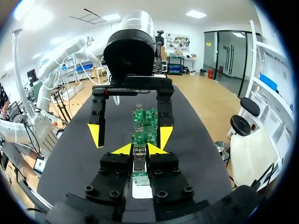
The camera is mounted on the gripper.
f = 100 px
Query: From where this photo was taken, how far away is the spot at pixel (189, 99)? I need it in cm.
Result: 206.3
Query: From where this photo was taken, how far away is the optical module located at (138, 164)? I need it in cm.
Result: 11.7
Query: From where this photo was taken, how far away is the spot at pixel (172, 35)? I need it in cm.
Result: 317.4
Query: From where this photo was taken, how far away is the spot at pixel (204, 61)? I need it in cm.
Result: 373.9
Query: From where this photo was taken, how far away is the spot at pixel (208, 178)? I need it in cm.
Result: 18.7
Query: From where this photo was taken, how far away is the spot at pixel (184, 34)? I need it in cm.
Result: 313.5
